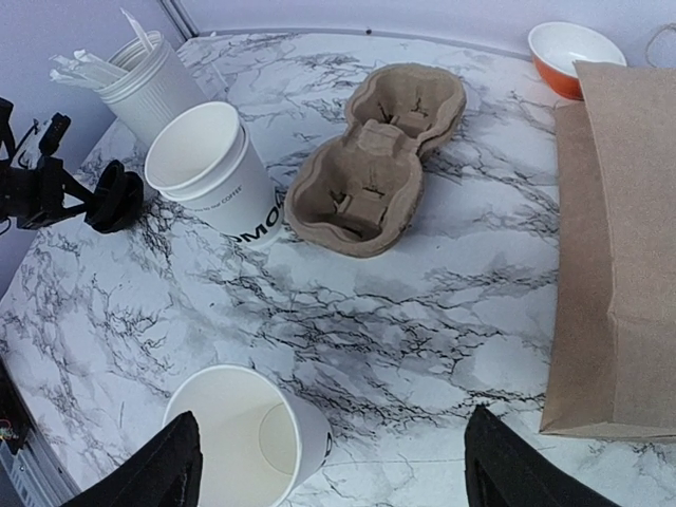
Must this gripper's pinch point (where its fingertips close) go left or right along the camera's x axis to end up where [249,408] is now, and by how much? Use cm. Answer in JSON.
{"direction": "left", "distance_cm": 6.1}

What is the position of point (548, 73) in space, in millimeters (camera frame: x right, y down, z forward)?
(234, -189, 309)

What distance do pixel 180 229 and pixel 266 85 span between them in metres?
0.239

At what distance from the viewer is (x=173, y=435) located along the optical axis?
78mm

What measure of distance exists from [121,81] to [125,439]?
37.2 cm

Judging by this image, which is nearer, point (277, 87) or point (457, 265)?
point (457, 265)

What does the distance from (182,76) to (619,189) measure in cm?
43.5

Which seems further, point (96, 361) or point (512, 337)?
point (96, 361)

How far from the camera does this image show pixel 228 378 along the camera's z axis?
199 millimetres

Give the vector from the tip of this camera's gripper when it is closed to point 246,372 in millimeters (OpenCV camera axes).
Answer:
(-45, 13, 91)

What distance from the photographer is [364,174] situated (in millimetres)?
322

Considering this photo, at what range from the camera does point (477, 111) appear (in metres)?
0.356

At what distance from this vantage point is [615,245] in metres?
0.159

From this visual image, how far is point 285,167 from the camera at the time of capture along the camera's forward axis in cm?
39.1

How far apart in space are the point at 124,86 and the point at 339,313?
322mm

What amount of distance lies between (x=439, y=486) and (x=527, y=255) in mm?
198

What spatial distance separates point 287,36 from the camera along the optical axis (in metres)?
0.528

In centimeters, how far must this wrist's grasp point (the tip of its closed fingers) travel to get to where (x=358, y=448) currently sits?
18.5

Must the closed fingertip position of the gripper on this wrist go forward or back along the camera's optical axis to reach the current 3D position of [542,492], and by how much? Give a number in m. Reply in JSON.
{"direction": "back", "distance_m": 0.041}

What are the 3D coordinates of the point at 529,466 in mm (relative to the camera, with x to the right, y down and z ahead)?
(43, 46, 61)

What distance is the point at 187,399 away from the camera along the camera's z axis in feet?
0.634

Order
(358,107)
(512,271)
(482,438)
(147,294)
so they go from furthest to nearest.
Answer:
(147,294) > (358,107) > (512,271) > (482,438)

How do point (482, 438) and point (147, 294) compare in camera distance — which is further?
point (147, 294)

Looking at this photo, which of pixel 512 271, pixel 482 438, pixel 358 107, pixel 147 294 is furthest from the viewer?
pixel 147 294

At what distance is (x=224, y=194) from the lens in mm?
267

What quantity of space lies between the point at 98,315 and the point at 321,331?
0.943ft

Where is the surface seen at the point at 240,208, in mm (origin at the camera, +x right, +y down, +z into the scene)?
(-73, -34, 293)
